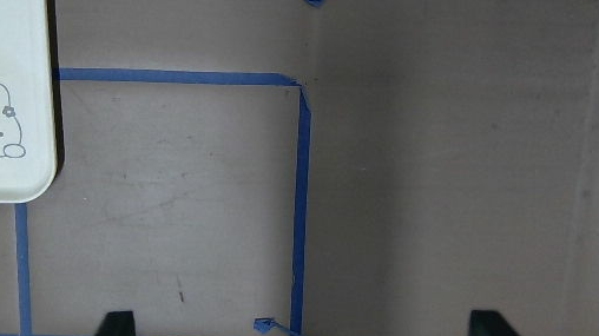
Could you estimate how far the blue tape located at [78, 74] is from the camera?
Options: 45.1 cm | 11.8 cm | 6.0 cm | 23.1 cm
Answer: 45.1 cm
